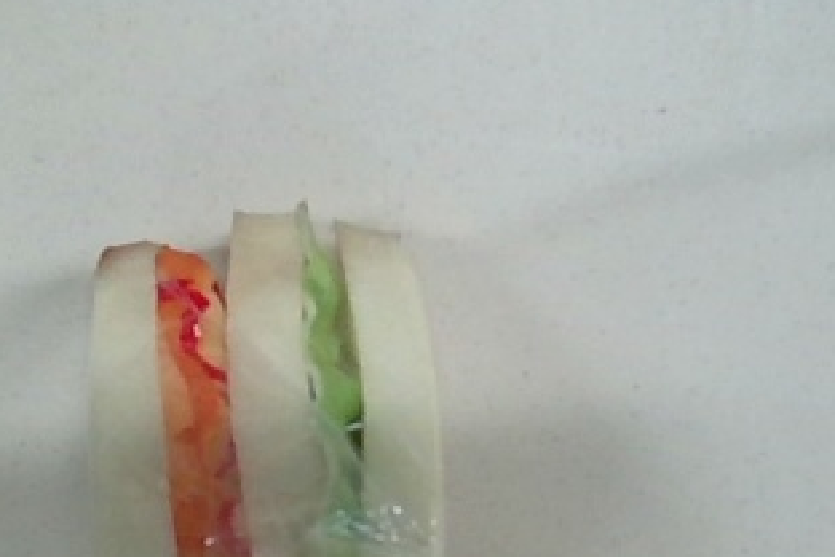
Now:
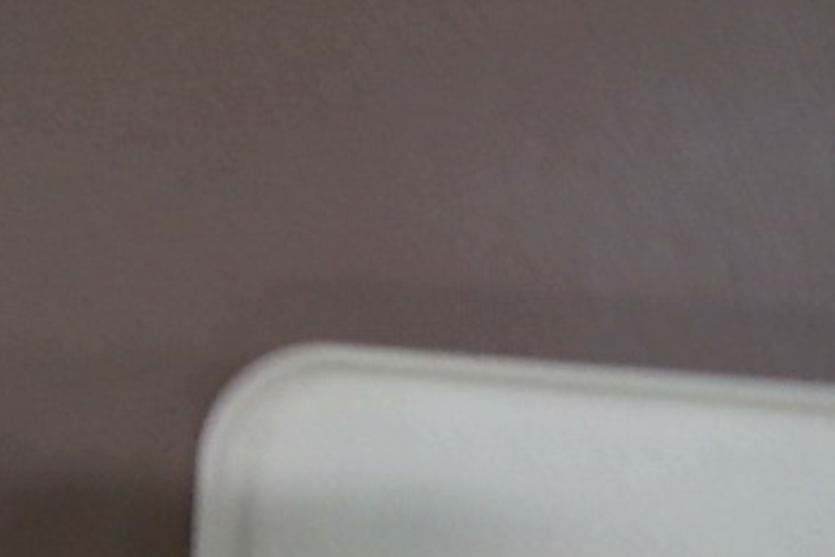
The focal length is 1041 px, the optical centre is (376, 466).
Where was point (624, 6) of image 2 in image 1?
out of view
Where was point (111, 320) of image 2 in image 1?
out of view
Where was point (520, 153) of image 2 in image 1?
out of view
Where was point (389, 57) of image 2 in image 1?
out of view
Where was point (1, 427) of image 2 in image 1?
out of view
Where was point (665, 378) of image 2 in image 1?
out of view
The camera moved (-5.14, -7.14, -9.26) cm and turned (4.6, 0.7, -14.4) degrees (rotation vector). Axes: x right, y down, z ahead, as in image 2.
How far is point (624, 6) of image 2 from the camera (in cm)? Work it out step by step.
Match in image 1: out of view, so can't triangulate
Depth by eye ≈ 26.3 cm
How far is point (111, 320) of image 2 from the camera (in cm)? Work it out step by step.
Match in image 1: out of view, so can't triangulate
Depth by eye ≈ 28.7 cm
